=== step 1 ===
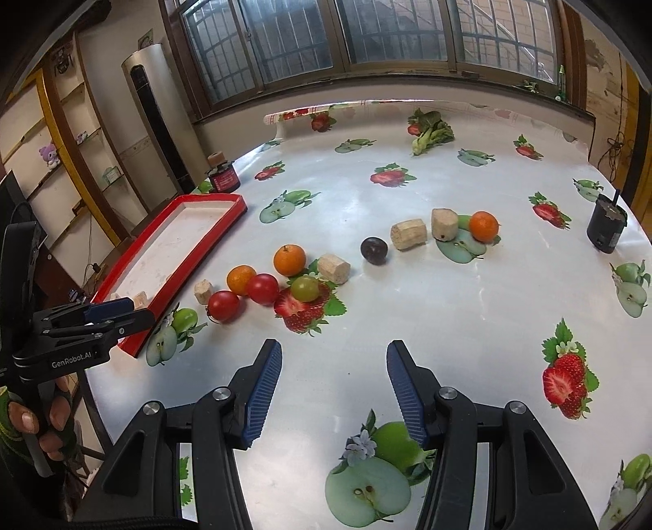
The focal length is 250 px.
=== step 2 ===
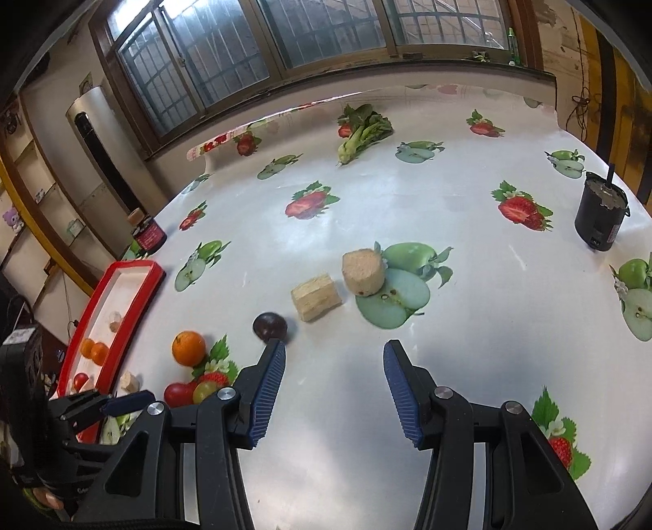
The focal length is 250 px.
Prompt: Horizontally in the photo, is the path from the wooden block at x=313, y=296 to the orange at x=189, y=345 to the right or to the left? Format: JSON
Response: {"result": "left"}

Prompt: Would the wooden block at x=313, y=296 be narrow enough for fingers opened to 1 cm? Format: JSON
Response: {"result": false}

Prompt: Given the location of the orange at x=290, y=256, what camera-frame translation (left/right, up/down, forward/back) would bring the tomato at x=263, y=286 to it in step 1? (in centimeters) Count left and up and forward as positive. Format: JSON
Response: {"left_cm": -2.3, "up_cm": 3.0, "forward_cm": 1.9}

